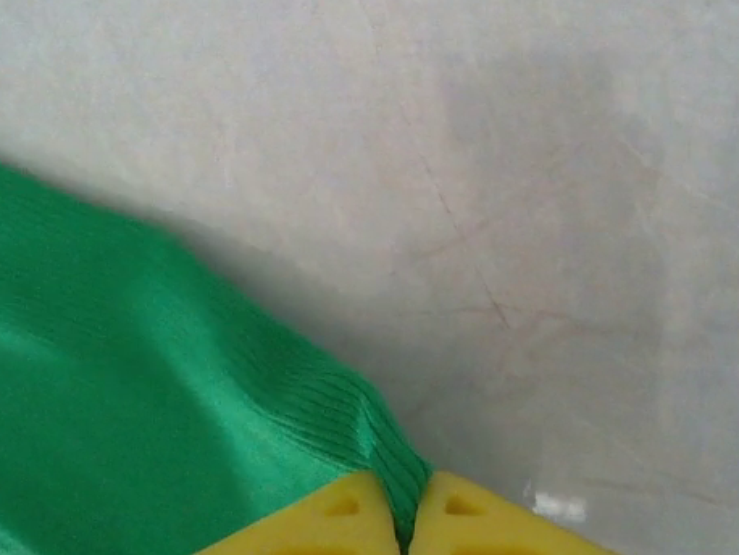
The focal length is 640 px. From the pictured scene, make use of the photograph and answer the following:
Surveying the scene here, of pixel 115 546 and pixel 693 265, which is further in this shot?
pixel 115 546

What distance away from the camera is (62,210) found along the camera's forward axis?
0.13 metres

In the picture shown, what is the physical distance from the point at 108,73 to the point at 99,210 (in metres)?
0.03

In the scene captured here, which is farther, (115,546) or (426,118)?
(115,546)

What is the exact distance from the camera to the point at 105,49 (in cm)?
12.0

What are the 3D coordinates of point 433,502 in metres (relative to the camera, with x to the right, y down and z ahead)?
(0.008, 0.029, 0.081)

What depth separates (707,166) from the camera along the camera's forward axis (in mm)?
102

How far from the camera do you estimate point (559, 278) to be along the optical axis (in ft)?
0.36

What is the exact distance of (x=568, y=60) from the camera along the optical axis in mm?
102

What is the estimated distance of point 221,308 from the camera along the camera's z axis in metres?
0.12

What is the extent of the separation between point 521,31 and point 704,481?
3.44 inches

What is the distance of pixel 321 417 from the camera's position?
0.11 metres

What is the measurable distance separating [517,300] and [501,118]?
32 mm

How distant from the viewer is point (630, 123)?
103 mm

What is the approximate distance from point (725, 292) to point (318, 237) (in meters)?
0.07

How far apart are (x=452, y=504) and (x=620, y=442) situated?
51 millimetres

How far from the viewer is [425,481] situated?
86mm

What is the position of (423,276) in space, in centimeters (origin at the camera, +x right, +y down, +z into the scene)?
(1.0, 0.0, 11.7)

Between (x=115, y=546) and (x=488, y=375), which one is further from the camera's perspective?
(x=115, y=546)

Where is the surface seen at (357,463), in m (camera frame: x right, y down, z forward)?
(-0.002, 0.032, 0.108)
